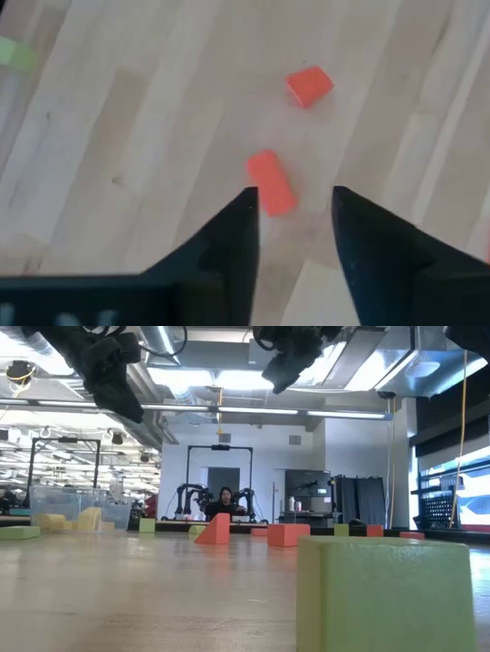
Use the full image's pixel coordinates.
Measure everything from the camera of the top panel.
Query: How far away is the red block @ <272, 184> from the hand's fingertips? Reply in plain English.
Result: Around 22.3 cm to the red block @ <272, 184>.
